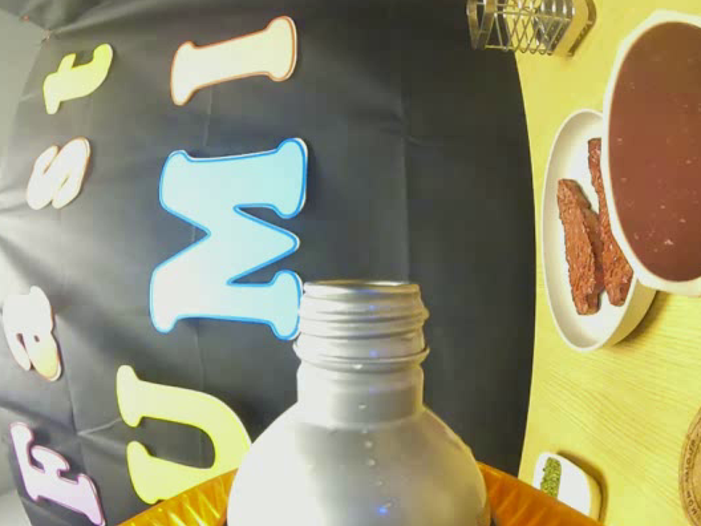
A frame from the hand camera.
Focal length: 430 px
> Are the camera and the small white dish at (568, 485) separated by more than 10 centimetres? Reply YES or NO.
YES.
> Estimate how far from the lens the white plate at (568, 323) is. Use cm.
30.3
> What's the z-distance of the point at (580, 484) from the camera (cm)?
23.5
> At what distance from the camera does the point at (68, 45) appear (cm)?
92.3
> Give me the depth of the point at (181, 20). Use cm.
80.1
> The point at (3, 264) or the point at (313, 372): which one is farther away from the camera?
point at (3, 264)
